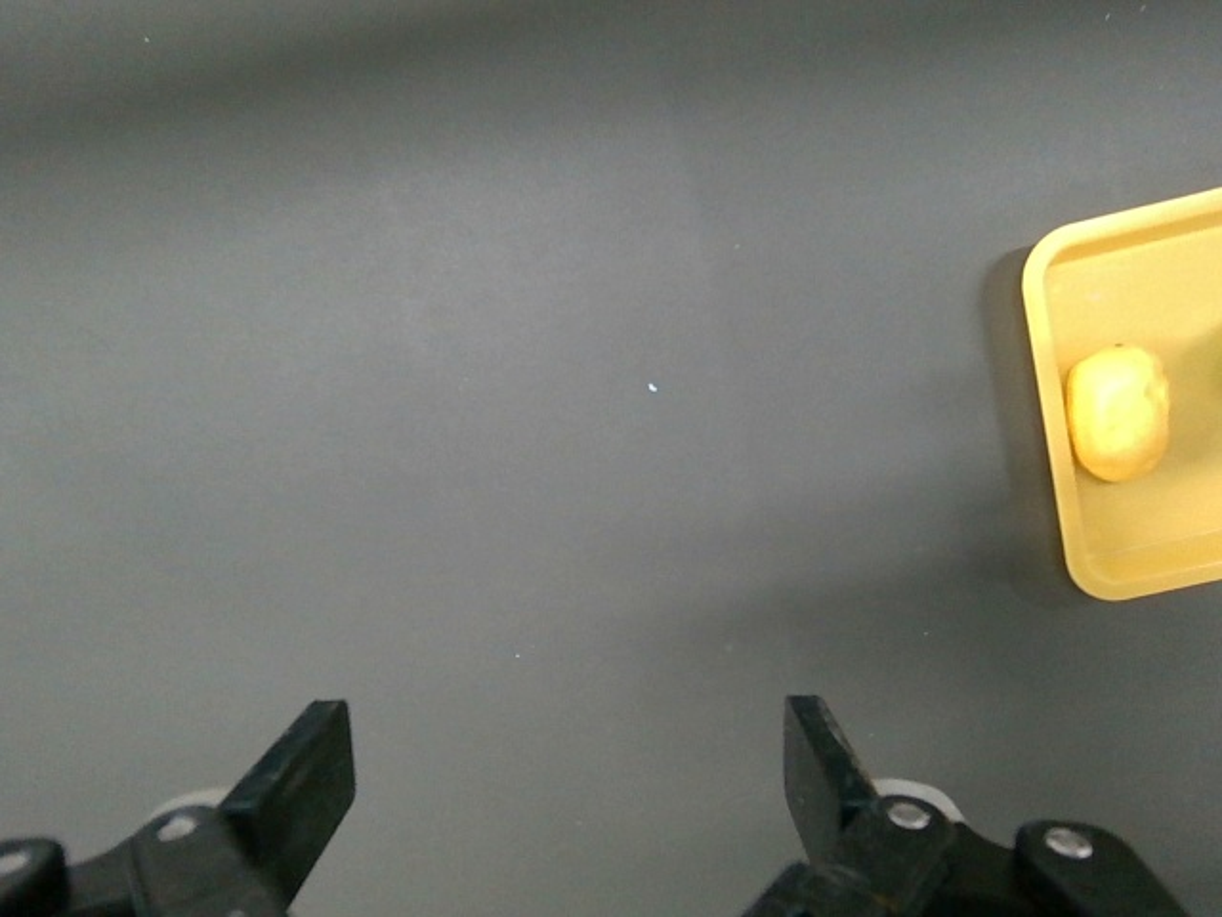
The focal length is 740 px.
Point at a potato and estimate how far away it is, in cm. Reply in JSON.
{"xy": [1119, 411], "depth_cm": 47.8}
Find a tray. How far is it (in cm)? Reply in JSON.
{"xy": [1056, 327], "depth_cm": 51.5}
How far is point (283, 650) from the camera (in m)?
0.561
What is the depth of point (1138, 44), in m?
0.493
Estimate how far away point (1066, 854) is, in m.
0.094
